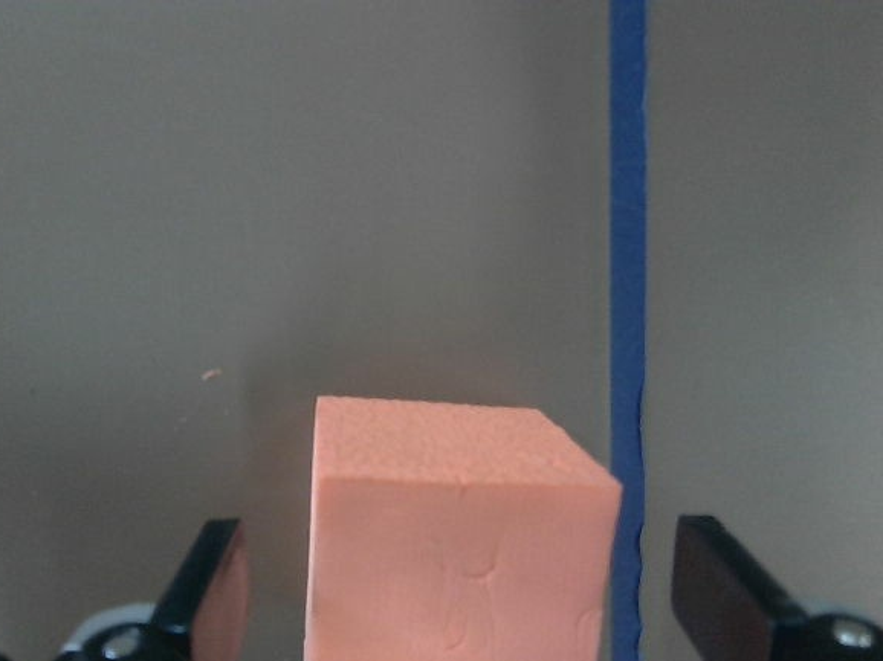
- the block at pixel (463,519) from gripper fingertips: 1.1in
